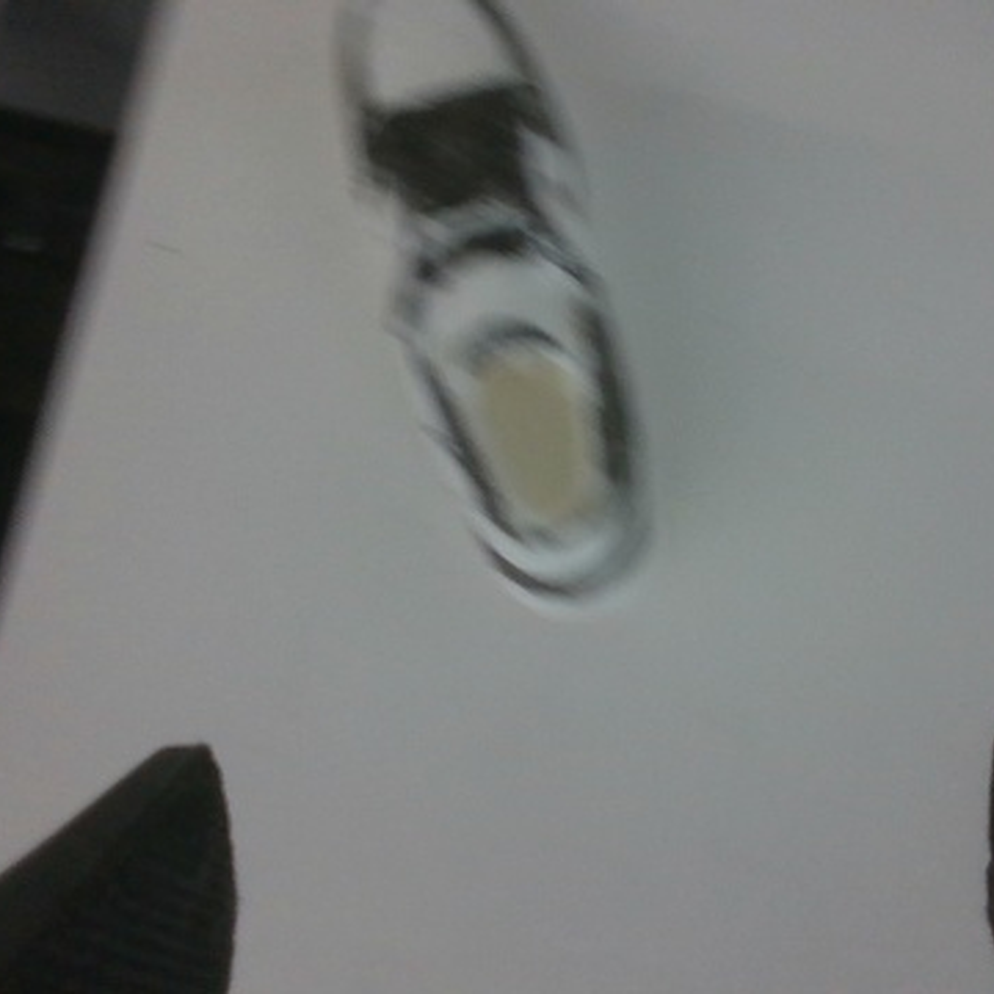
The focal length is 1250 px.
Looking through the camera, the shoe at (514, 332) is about 11 inches away.
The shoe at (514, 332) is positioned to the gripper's left.
